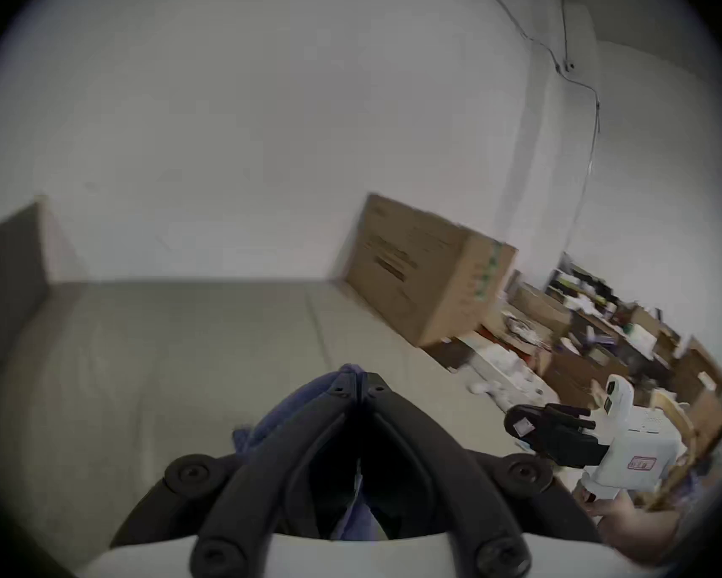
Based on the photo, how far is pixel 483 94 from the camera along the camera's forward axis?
3.734ft

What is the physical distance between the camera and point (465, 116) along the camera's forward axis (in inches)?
46.15

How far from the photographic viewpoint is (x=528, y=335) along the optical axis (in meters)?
1.209

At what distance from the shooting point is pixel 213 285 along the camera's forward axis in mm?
890

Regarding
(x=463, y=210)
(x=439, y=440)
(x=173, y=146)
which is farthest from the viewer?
(x=463, y=210)

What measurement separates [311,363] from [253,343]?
19.3cm

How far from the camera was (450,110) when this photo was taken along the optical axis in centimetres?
111.1

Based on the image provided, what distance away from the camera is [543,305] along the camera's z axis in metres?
1.416

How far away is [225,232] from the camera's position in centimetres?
85.9

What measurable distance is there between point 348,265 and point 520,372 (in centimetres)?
98.7

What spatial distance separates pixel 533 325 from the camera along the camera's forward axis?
1.329 meters

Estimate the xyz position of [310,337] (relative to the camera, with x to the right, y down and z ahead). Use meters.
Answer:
(-0.173, 0.166, 0.802)

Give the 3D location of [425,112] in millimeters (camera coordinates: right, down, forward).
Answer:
(357, -957, 1051)

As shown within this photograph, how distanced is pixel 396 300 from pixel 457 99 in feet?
4.221

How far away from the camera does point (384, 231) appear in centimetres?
107.9

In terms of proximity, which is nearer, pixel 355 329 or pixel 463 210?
pixel 355 329

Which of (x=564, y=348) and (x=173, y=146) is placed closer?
(x=173, y=146)

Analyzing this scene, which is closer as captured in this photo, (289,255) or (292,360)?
(292,360)

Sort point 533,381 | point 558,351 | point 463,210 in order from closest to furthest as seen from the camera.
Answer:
point 533,381 < point 558,351 < point 463,210

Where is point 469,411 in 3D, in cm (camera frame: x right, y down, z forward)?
(34.5, 39.6, 65.8)

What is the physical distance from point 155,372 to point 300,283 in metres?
0.783

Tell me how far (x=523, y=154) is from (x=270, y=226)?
2.109 m

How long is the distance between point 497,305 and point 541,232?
1.352 m
